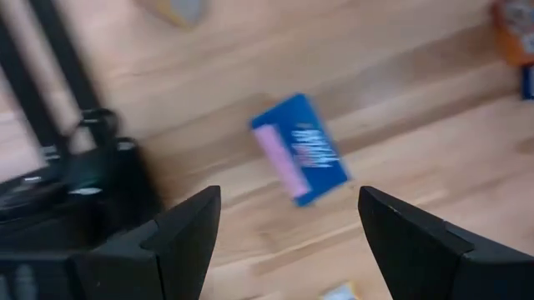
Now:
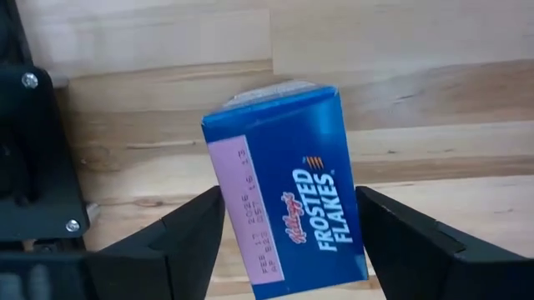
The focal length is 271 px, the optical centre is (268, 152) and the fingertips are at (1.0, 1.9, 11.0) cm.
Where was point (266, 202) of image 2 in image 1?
[290, 151]
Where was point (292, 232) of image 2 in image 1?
[305, 162]
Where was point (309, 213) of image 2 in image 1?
[314, 150]
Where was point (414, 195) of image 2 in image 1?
[388, 151]
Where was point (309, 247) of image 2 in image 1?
[319, 168]
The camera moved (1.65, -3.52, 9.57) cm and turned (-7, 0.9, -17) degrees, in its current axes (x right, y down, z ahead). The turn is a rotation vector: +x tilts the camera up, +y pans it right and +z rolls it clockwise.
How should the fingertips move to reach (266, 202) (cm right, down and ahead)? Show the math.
Same point in image 1: (290, 151)
Lens distortion: small
Corrected for the turn = (290, 151) rotated by (7, -0.9, 17) degrees = (290, 124)
Shift in y = 124 - 202 = -78 px
Pixels from centre = 124 - 152 = -28 px
Depth = (focal length · move down - pixels from centre · move ahead) / shift = (271 · (-3.52) - (-28) · 9.57) / (-78) = (-953.92 - (-267.96)) / (-78) = -685.96 / (-78) = 8.8 cm
Right of the camera = (x - centre x) · depth / focal length = (266 - 268) · 8.8 / 271 = -0.1 cm
Down from the camera = (y - centre y) · depth / focal length = (202 - 152) · 8.8 / 271 = 1.6 cm
Offset = (right, down, depth) - fingertips = (-0.1, 1.6, 8.8) - (1.0, 1.9, 11.0) = (-1.1, -0.3, -2.2) cm
Would the fingertips close on that exact spot? yes
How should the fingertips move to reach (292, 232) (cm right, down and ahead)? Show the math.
Same point in image 1: (305, 162)
Lens distortion: small
Corrected for the turn = (305, 162) rotated by (7, -0.9, 17) degrees = (301, 139)
Shift in y = 139 - 232 = -93 px
Pixels from centre = 139 - 152 = -13 px
Depth = (focal length · move down - pixels from centre · move ahead) / shift = (271 · (-3.52) - (-13) · 9.57) / (-93) = (-953.92 - (-124.41)) / (-93) = -829.51 / (-93) = 8.9 cm
Right of the camera = (x - centre x) · depth / focal length = (292 - 268) · 8.9 / 271 = 0.8 cm
Down from the camera = (y - centre y) · depth / focal length = (232 - 152) · 8.9 / 271 = 2.6 cm
Offset = (right, down, depth) - fingertips = (0.8, 2.6, 8.9) - (1.0, 1.9, 11.0) = (-0.2, 0.7, -2.1) cm
Would the fingertips close on that exact spot? yes
